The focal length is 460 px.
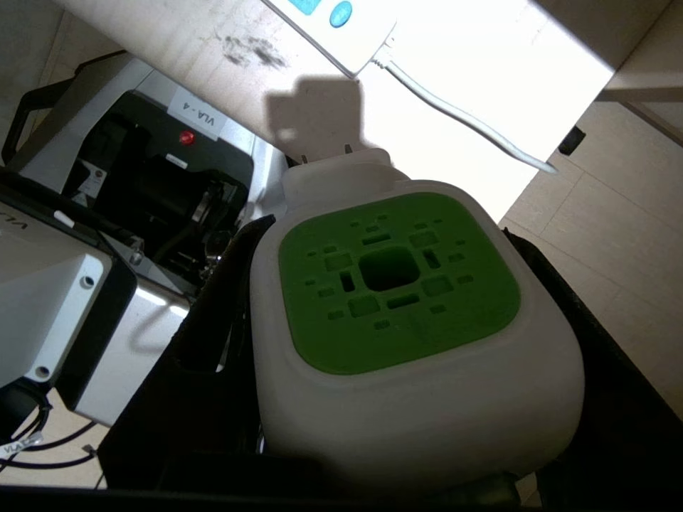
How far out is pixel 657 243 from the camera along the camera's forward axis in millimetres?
1307

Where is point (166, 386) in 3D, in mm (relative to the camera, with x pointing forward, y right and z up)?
(79, -30, -22)

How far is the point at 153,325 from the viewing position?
1.335ft

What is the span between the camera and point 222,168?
98.7cm

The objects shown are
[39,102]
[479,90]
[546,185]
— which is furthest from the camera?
[546,185]

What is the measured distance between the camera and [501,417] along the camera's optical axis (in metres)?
0.066

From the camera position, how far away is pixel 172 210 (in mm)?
1016

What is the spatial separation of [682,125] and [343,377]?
132.8 cm

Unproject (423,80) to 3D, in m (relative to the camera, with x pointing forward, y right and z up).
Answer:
(0.379, 0.068, 0.144)

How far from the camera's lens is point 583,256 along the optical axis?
1.321 m

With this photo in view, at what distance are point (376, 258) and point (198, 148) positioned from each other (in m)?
0.967

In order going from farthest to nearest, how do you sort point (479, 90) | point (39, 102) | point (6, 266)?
point (39, 102) > point (479, 90) > point (6, 266)

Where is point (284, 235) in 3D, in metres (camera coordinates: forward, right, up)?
(0.093, -0.011, 0.004)

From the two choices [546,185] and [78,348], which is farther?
[546,185]

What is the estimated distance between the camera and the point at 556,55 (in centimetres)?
37.1

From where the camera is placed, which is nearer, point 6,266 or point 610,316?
point 6,266

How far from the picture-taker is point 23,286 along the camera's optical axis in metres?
0.287

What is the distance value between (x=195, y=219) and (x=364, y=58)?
0.760 m

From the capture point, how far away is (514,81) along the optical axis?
1.243ft

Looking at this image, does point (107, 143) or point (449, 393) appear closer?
point (449, 393)

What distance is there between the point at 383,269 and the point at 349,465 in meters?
0.035

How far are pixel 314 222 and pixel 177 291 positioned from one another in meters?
0.367

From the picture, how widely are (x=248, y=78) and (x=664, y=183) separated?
1.314 meters
